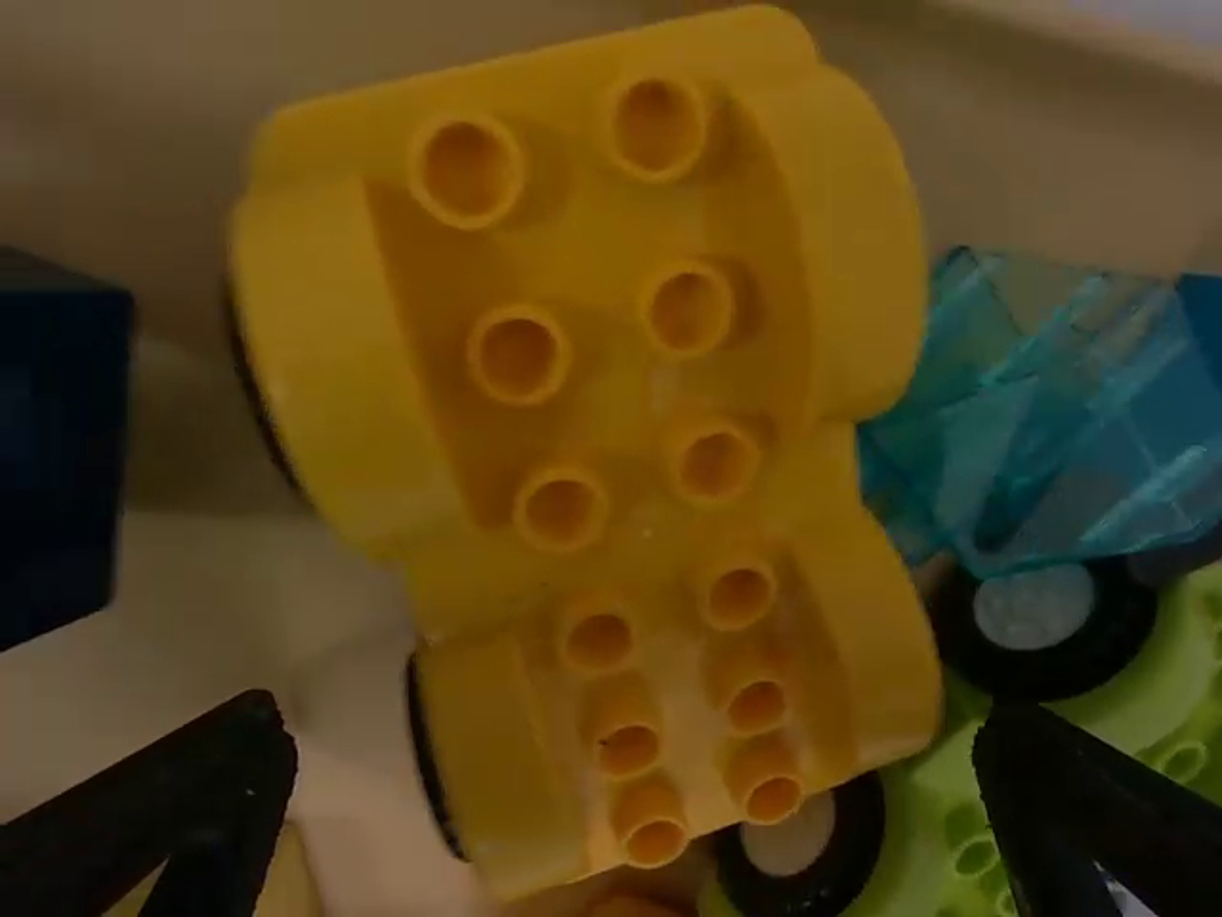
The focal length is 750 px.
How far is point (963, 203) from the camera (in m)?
0.10
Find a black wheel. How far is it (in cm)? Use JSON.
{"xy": [808, 864], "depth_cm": 10.8}
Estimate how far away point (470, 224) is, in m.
0.06
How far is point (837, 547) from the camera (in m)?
0.08
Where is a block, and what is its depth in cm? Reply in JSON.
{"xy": [579, 300], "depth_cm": 7.0}
